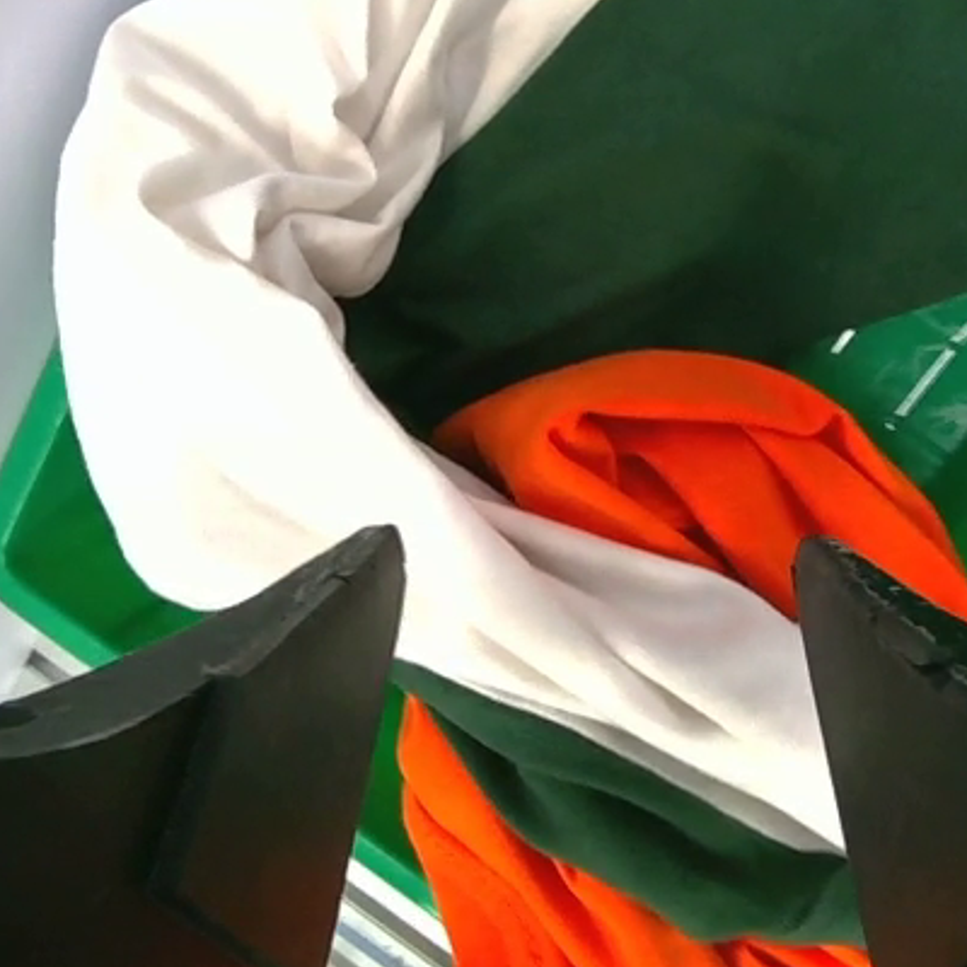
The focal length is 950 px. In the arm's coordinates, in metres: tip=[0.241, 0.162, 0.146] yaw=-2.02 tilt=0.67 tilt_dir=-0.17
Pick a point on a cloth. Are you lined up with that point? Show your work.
Cloth: pixel (540, 931)
Going straight down, the gripper lands at: (634, 498)
Offset right in the picture ≈ -0.021 m
Offset up in the picture ≈ -0.107 m
Picture right, in the arm's axes = (cos(yaw), sin(yaw)) = (cos(-2.02), sin(-2.02)) = (-0.434, -0.901)
Picture up, in the arm's axes = (-sin(yaw), cos(yaw)) = (0.901, -0.434)
Move = offset right × picture right + offset up × picture up = -0.021 × (-0.434, -0.901) + (-0.107) × (0.901, -0.434) = (-0.087, 0.065) m
Goal = tip + move = (0.241, 0.162) + (-0.087, 0.065) = (0.154, 0.227) m
Length of the move = √((-0.087)² + 0.065²) = 0.109 m
Lined up (within 0.02 m)? 0.109 ≥ 0.02, so no
